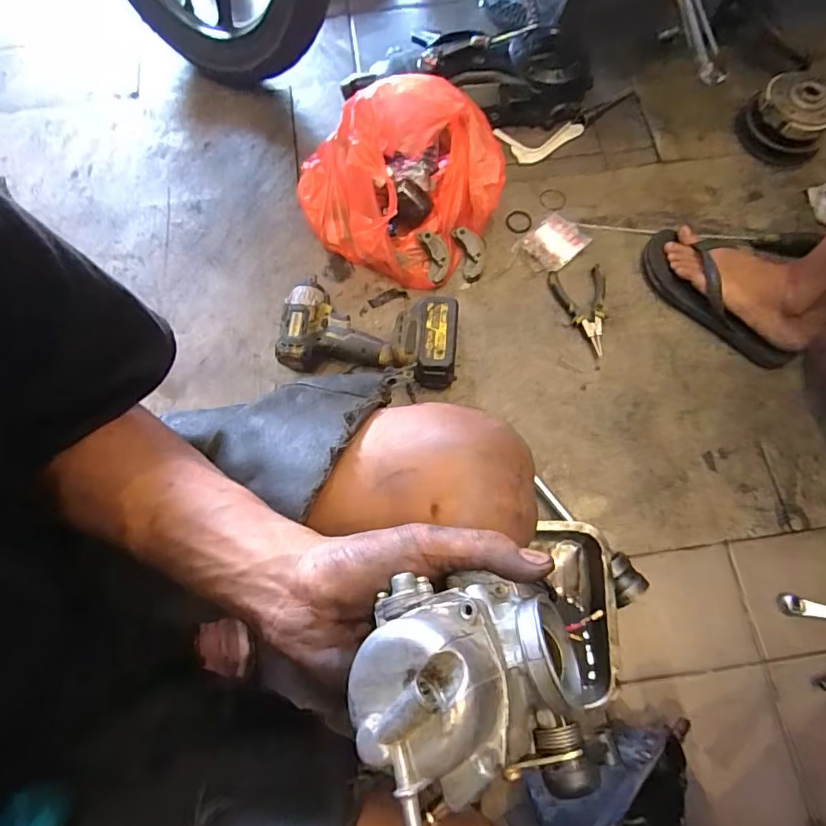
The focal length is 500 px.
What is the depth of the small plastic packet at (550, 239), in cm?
81.0
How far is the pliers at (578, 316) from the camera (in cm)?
77.4
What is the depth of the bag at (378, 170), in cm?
79.6
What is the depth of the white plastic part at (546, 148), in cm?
88.3
